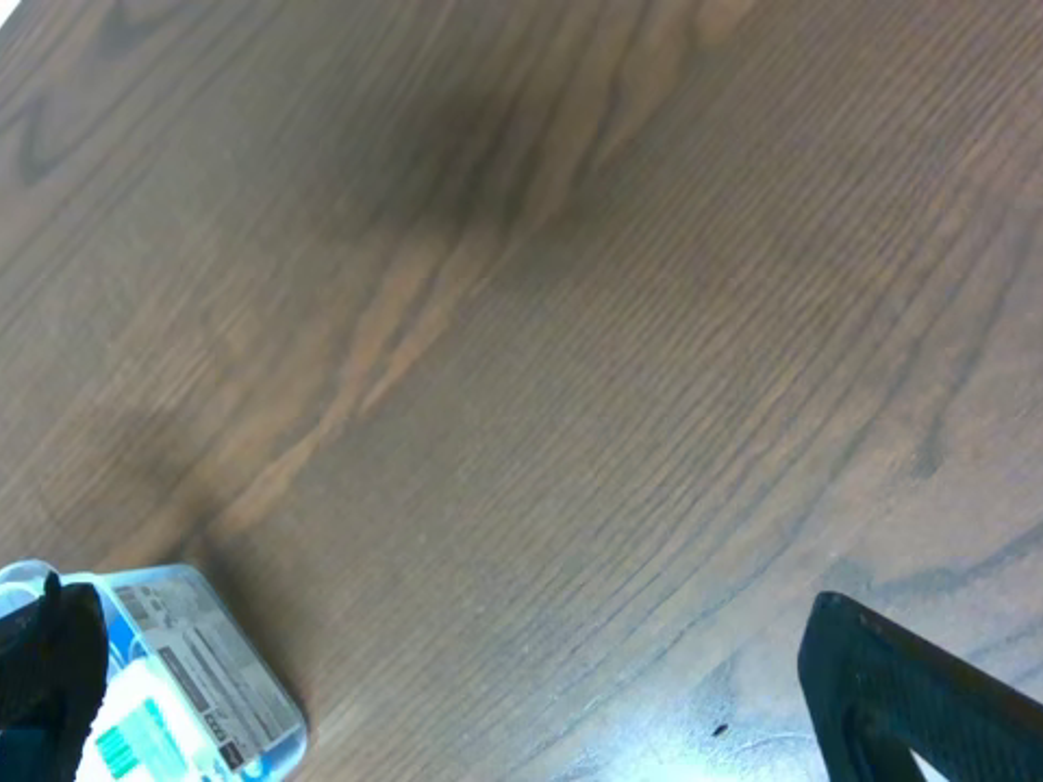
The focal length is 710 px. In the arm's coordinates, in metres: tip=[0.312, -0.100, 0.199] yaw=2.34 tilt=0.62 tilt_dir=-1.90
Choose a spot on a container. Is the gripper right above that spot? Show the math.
Container: at (200, 717)
Spot straight below the gripper: (610, 530)
Gap right in the image ≈ -0.153 m
Gap up in the image ≈ -0.075 m
Image right, in the arm's axes = (cos(yaw), sin(yaw)) = (cos(2.34), sin(2.34)) = (-0.696, 0.718)
Image up, in the arm's axes = (-sin(yaw), cos(yaw)) = (-0.718, -0.696)
Move = gap right × image right + gap up × image up = -0.153 × (-0.696, 0.718) + (-0.075) × (-0.718, -0.696) = (0.160, -0.058) m
Target = tip + move = (0.312, -0.100) + (0.160, -0.058) = (0.472, -0.158) m
Length of the move = √(0.160² + (-0.058)²) = 0.170 m
Lined up (within 0.02 m)? 0.170 ≥ 0.02, so no
